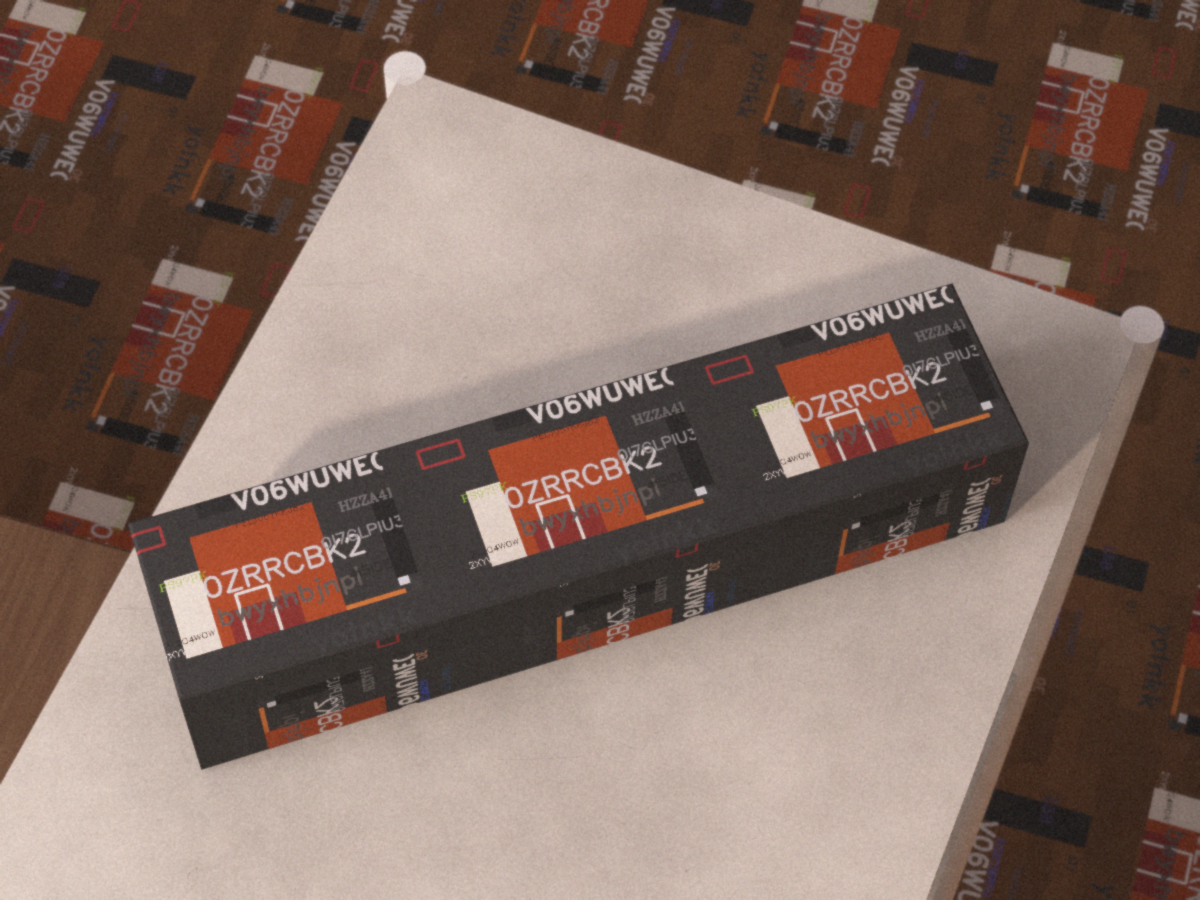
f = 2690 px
From the viewpoint of this photo, point (180, 281) is 192.4 centimetres away.
The z-distance from the camera to the box at (577, 522) is 58.8 centimetres.
The range from the camera to point (291, 844) is 59.4 centimetres.
Taking depth into account, point (945, 871) and point (160, 277) are 107.3 centimetres apart.
distance from the box at (577, 522) to point (961, 834) is roughly 40.7 centimetres
From the viewpoint of this photo, point (160, 277) is 192.5 centimetres away.
